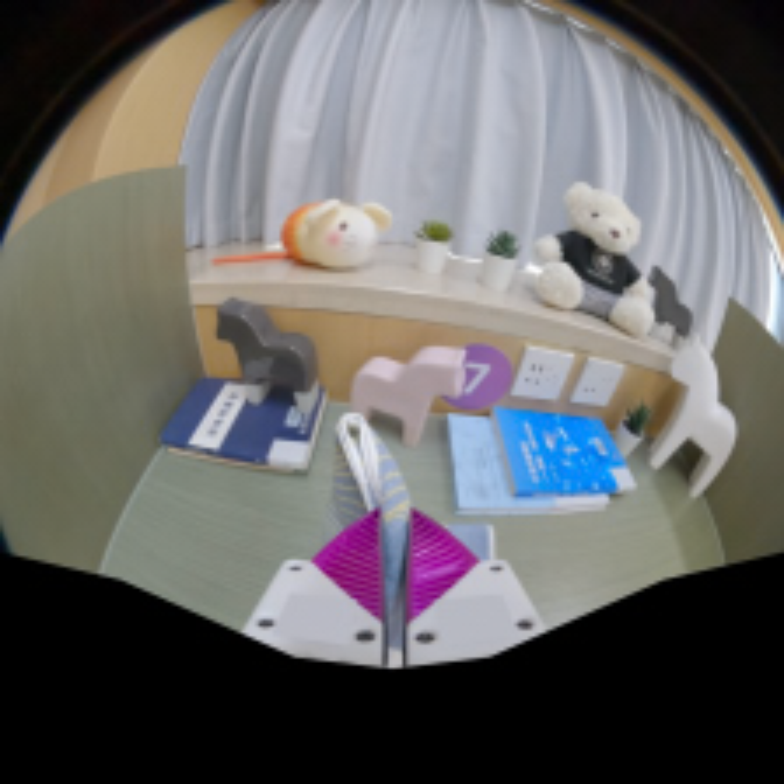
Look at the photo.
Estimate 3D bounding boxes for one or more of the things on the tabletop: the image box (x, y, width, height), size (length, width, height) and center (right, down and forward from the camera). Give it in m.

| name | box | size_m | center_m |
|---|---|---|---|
| light blue book | [448, 413, 161, 101] | [0.239, 0.168, 0.018] | [0.199, 0.108, 0.412] |

